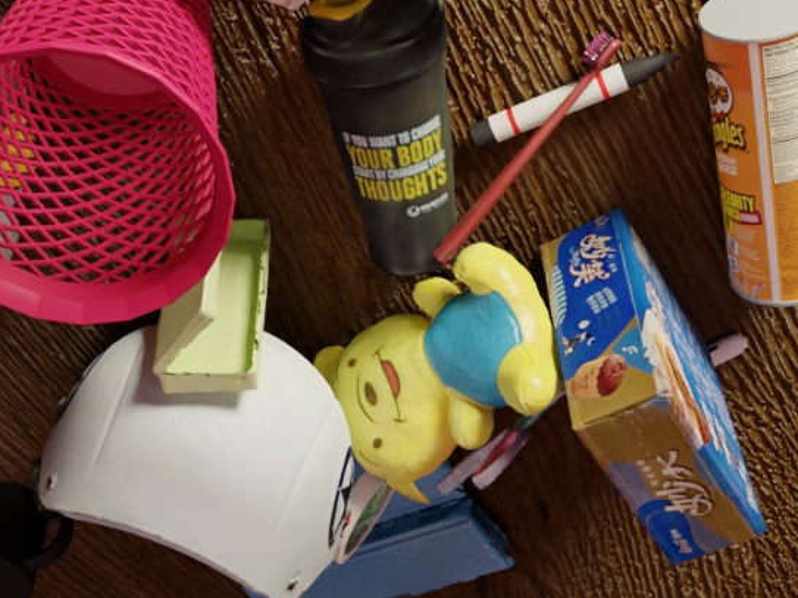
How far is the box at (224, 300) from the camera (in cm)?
94.3
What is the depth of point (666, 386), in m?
0.918
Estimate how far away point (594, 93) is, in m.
0.918
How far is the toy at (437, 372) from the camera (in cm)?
100.5
